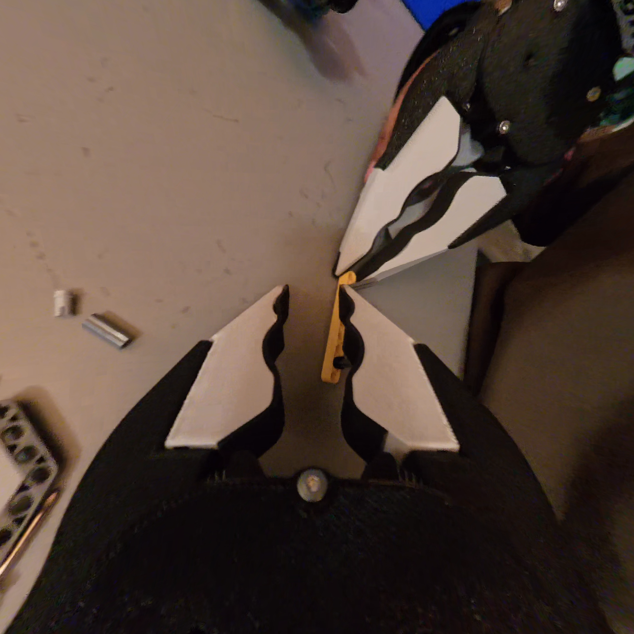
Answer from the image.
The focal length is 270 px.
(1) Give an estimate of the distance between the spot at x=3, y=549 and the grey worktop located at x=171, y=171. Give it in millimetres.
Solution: 157 mm.
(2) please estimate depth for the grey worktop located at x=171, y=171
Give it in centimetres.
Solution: 13.9 cm.
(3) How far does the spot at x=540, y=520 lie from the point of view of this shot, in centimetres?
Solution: 5.1 cm.
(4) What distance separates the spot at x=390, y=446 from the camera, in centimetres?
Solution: 6.5 cm.
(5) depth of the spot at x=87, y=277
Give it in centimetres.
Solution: 11.2 cm.
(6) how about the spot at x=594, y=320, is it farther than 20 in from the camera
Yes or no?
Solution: No.
